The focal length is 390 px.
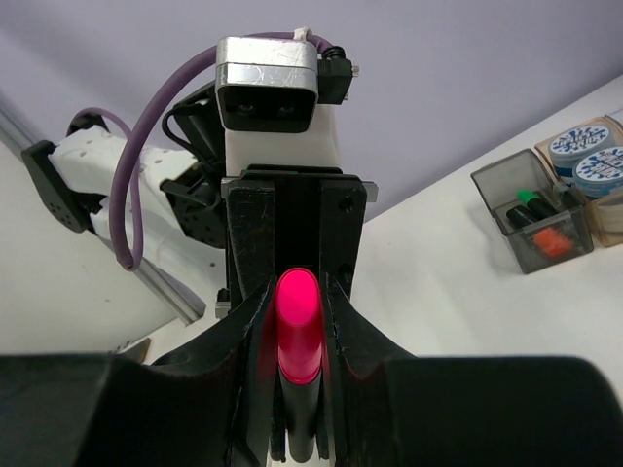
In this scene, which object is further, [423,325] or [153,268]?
[153,268]

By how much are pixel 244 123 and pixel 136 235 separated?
11.51 inches

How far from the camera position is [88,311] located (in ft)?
2.822

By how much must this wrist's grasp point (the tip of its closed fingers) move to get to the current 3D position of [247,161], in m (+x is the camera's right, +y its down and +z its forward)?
(-0.028, -0.057, 0.044)

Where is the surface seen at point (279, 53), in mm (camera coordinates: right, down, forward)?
(-13, -74, 154)

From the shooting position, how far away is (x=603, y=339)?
1.080 ft

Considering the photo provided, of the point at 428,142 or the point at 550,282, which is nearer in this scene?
the point at 550,282

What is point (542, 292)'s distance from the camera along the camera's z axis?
0.398 m

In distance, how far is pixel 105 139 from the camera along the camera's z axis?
39.8cm

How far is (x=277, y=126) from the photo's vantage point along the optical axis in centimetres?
18.1

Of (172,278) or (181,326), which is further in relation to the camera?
(181,326)

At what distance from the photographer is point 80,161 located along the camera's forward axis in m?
0.386

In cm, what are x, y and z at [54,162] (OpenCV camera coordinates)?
(-27.5, -7.8, 40.5)

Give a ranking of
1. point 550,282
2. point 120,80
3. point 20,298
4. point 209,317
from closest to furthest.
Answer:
point 550,282 < point 120,80 < point 209,317 < point 20,298

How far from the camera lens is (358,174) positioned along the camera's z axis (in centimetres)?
71.1

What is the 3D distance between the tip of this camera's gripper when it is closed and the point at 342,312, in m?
0.048

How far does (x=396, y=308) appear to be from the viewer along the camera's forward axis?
500 mm

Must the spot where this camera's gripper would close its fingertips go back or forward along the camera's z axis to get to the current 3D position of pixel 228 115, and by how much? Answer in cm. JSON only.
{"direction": "forward", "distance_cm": 2.2}

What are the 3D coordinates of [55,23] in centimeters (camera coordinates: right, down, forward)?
(-37.3, -30.9, 55.2)

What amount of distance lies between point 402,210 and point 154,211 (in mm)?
444

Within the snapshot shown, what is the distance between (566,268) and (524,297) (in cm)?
5.4

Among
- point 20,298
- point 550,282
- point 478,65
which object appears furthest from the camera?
point 20,298

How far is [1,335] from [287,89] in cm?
104.4

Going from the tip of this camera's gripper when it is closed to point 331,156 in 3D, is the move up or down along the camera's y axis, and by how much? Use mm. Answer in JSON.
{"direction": "up", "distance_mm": 60}

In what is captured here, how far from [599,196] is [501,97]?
13.71 inches

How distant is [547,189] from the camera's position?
479mm

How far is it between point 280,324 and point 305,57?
0.366 feet
